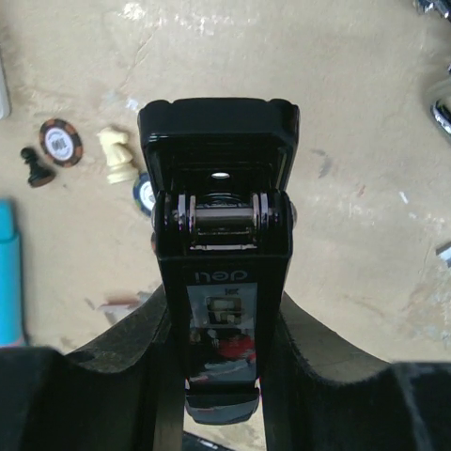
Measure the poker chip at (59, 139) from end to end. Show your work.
Physical size ≈ 3.9 cm
Edge pixels: (49, 119), (72, 165)
Size in the image = √((72 - 49)² + (165 - 119)²) = 51 px
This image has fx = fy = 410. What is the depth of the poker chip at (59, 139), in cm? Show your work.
Depth = focal length · physical size / size in the image = 410 · 3.9 / 51 = 31.4 cm
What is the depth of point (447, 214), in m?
0.258
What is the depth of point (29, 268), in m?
0.415
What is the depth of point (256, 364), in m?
0.113
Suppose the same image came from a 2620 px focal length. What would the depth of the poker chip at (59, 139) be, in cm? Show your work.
Depth = focal length · physical size / size in the image = 2620 · 3.9 / 51 = 200.4 cm
